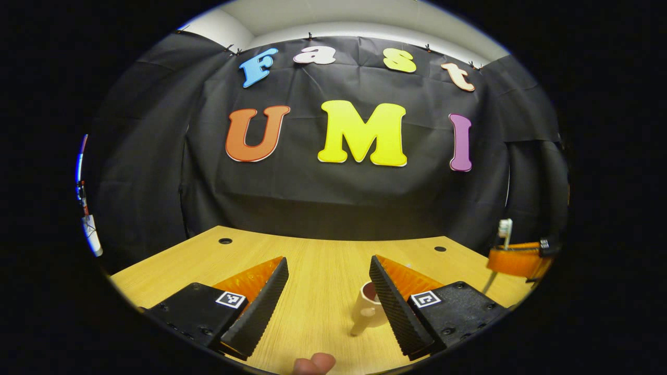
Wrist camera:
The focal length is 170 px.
[request] depth of the cup located at <367, 307>
In centimeters, please.
[reply] 19
[request] Let me know whether the table located at <312, 260> is farther from the camera than 81cm.
[reply] no
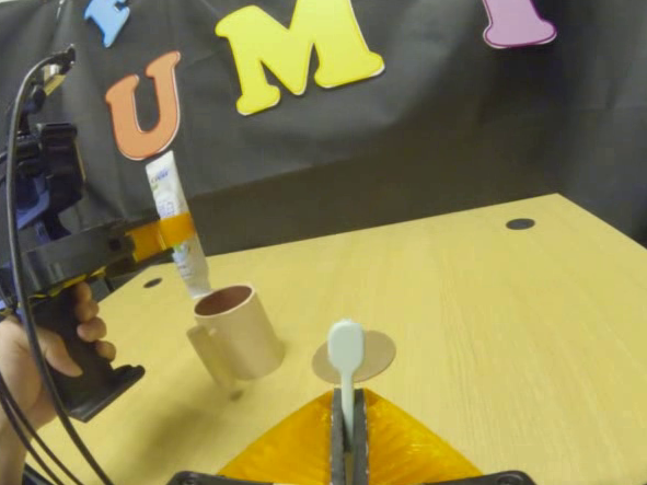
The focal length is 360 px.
[request] depth of the cup located at <237, 335>
In centimeters, please.
[reply] 34
[request] Let me know whether the round coaster located at <377, 356> is farther from the camera than 20cm.
[reply] yes
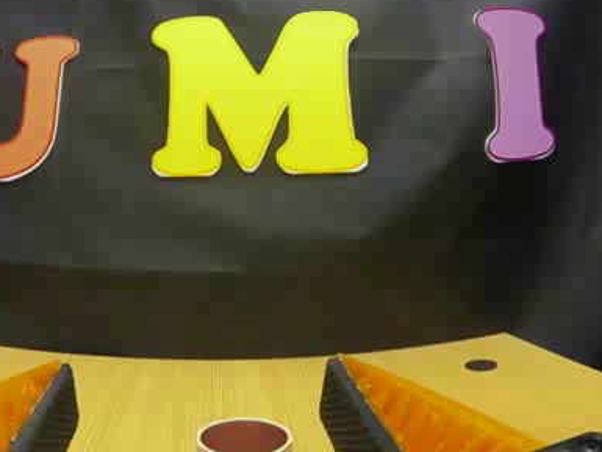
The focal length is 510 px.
[request] depth of pixel <211, 299>
In centimeters, please.
[reply] 78
[request] Let me know whether pixel <99, 180> is farther from the camera than 200cm.
[reply] no
